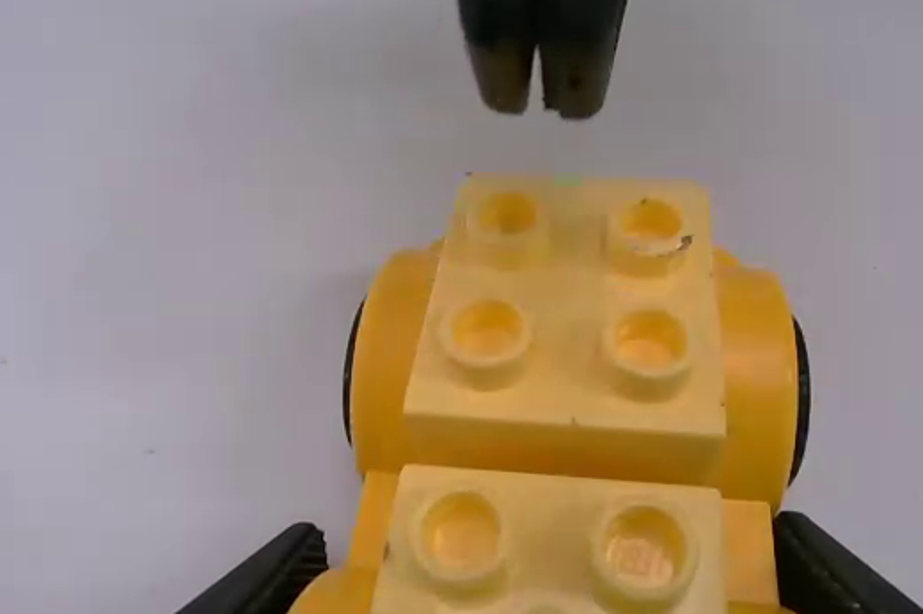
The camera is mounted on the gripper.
Q1. from the fingertips, is the light yellow block at column 544, row 600 under 6 cm away
A1. yes

